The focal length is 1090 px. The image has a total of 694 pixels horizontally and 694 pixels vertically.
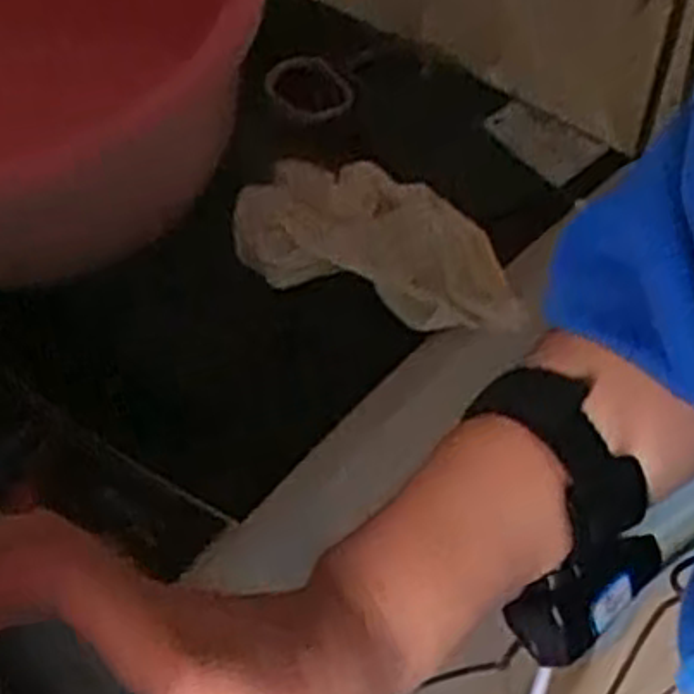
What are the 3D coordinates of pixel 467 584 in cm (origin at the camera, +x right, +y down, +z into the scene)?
(4.3, 8.5, 38.4)

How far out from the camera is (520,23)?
4.717 ft

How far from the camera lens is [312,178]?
79.1 cm

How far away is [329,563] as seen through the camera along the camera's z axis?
1.307 feet

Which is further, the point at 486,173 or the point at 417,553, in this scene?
the point at 486,173

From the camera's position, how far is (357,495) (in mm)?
688

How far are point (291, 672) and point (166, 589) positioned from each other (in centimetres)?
5.0

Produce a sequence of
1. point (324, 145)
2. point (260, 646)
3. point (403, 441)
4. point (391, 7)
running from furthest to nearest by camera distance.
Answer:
point (391, 7)
point (324, 145)
point (403, 441)
point (260, 646)

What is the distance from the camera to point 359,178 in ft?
2.60

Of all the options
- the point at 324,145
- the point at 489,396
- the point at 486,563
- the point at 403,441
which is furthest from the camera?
the point at 324,145

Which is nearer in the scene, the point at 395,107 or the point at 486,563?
the point at 486,563

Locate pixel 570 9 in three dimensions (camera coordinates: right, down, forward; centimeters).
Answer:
(28.5, -42.4, 147.2)

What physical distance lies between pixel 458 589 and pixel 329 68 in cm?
64.3

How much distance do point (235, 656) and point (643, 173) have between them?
0.787 ft

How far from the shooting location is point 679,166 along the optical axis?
0.41m

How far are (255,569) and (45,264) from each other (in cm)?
29.4

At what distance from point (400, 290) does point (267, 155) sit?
217 mm

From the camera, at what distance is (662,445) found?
0.42 meters

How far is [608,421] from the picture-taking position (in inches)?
16.47

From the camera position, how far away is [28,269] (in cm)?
80.1

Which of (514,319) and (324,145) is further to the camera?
(324,145)

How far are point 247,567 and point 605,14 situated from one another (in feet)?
3.61

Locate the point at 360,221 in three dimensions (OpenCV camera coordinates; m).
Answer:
(0.009, -0.083, 0.760)
